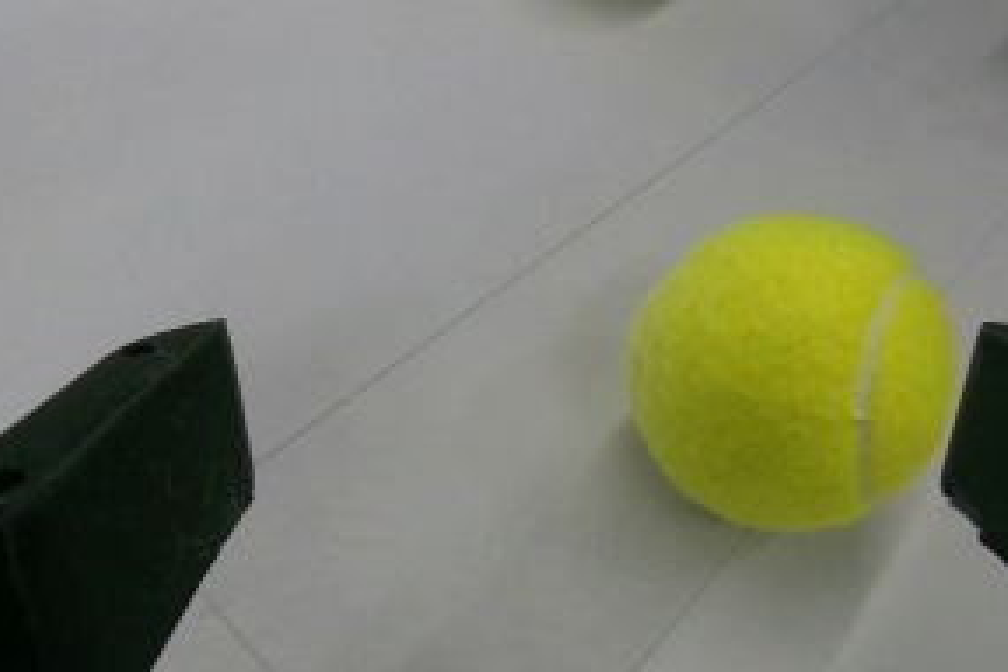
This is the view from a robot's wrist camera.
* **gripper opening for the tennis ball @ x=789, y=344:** 6.1 cm
